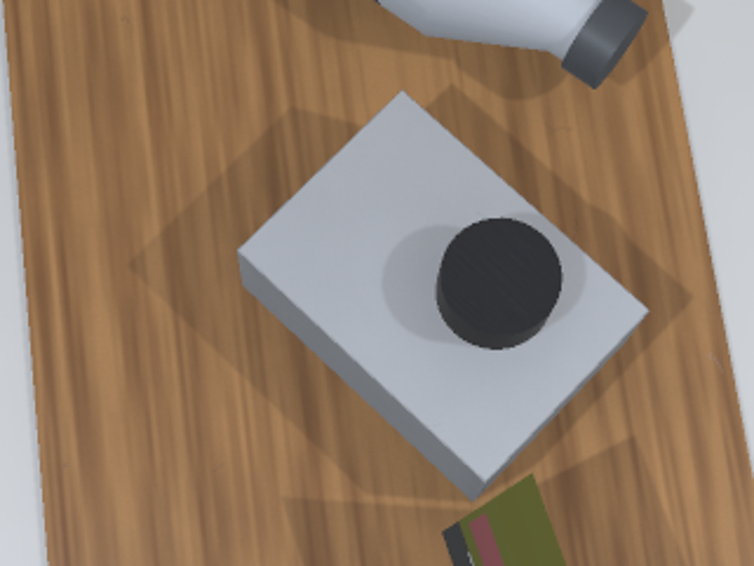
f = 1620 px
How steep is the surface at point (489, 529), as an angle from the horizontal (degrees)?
75°
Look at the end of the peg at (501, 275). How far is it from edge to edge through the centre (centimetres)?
4 cm
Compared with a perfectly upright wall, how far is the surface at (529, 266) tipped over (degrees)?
90°
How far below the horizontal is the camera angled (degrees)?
74°
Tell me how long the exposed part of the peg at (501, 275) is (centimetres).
2 cm
